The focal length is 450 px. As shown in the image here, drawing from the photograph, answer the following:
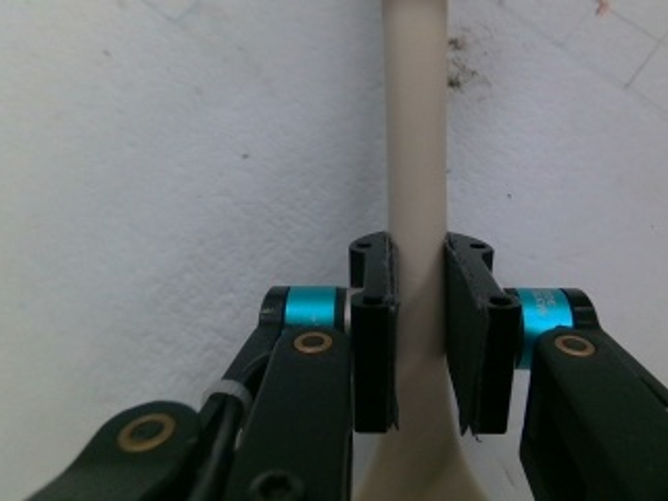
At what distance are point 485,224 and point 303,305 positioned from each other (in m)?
0.069

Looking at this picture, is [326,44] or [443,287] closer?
[443,287]

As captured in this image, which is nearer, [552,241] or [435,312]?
[435,312]

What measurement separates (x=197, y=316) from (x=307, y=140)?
0.195 feet

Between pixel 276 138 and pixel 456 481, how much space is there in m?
0.103

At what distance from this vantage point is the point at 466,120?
0.133 meters

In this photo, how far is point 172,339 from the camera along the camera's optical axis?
128mm

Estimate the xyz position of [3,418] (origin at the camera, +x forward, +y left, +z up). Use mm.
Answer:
(128, 88, -45)

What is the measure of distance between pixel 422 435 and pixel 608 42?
131mm

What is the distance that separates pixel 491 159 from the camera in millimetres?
130

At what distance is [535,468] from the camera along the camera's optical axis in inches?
2.66

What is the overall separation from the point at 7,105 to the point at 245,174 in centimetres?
7.9

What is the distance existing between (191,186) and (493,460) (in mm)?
110

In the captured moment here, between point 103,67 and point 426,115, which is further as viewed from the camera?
point 103,67

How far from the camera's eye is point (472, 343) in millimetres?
75

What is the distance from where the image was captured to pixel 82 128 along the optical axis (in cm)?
14.5

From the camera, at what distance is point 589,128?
0.424ft

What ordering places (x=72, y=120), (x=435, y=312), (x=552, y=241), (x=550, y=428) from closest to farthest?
(x=550, y=428), (x=435, y=312), (x=552, y=241), (x=72, y=120)

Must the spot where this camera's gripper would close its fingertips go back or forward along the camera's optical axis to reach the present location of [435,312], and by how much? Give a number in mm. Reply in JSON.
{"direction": "back", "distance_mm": 18}

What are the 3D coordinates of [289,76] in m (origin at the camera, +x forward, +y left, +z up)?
(0.142, 0.014, 0.054)

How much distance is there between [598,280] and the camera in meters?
0.120

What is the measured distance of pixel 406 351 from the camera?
0.094 m

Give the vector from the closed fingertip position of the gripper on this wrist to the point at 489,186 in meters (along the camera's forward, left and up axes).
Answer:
(0.016, -0.026, 0.026)

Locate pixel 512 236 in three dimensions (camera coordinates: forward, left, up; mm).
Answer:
(125, -51, 4)

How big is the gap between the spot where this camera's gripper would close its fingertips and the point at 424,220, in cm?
2.1

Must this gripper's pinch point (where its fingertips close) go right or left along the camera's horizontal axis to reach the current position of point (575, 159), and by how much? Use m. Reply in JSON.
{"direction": "right", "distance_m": 0.051}

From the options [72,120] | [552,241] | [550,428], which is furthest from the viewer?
[72,120]
